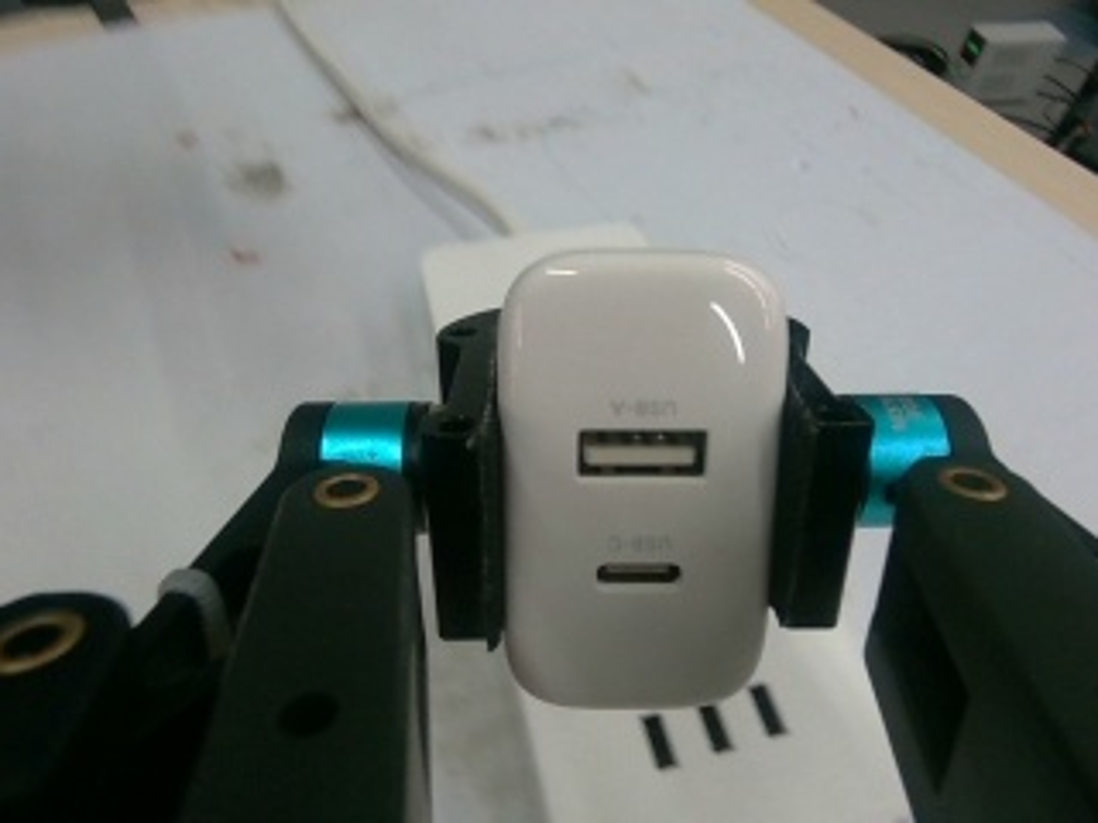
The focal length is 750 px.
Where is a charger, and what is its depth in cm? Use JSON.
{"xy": [643, 478], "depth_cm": 8.8}
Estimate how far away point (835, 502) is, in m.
0.09
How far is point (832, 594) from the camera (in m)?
0.09
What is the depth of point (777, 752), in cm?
17.3
